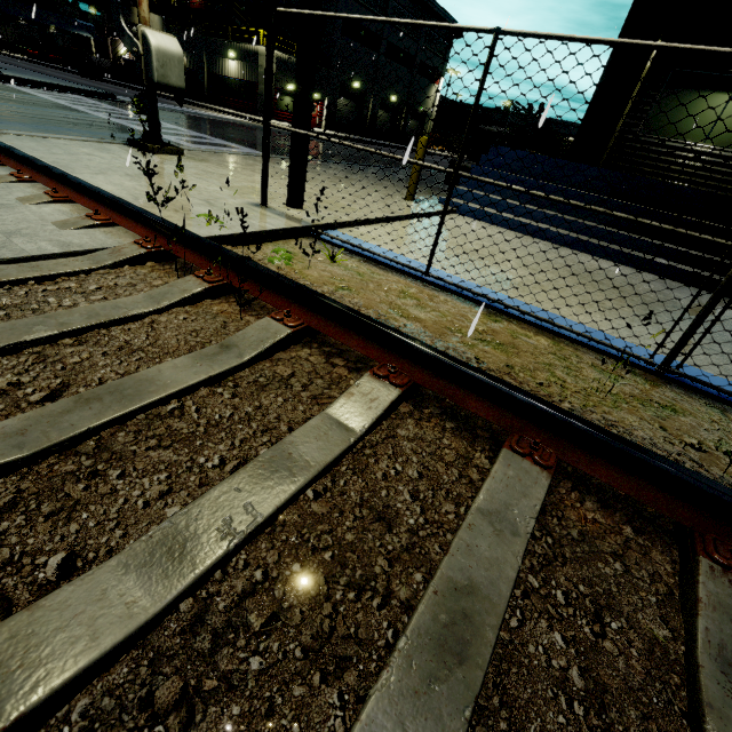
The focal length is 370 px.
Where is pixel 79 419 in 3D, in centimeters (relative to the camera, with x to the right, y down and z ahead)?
(-112, 21, 143)

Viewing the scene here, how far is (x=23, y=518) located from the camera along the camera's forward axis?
1136mm

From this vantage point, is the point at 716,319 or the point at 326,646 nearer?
the point at 326,646

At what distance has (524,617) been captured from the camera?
1.19 meters

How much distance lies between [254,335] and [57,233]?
6.85 feet

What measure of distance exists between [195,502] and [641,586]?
64.3 inches

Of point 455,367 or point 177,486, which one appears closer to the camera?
point 177,486

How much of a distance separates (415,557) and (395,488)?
0.92 feet

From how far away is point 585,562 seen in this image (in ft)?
4.58

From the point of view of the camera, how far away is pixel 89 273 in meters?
2.54

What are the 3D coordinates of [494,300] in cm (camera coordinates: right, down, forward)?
(130, -67, 371)

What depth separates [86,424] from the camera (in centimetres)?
142

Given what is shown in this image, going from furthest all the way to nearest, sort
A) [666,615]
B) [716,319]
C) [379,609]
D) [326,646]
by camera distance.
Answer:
1. [716,319]
2. [666,615]
3. [379,609]
4. [326,646]

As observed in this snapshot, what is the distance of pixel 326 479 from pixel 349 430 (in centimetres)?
26

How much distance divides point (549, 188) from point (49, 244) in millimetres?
9362

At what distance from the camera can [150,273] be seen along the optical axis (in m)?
2.71

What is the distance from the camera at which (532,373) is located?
9.10 ft

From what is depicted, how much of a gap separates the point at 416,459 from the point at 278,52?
132ft

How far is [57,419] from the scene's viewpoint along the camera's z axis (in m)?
1.41

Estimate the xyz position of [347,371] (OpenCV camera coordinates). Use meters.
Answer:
(-0.11, 0.03, 2.14)

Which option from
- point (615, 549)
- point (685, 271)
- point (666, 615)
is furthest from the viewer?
point (685, 271)

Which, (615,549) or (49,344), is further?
(49,344)

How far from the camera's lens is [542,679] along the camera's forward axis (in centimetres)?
104
